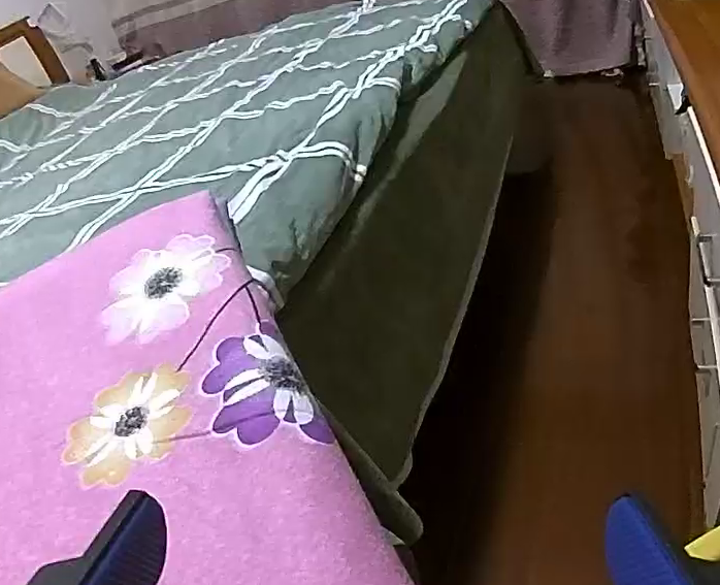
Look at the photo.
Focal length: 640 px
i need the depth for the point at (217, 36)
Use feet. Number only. 9.7
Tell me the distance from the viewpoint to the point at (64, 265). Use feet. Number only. 1.2
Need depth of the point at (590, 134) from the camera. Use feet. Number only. 6.9
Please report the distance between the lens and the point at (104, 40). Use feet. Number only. 9.8
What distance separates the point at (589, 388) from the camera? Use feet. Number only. 3.8
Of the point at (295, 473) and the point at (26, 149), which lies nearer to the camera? point at (295, 473)
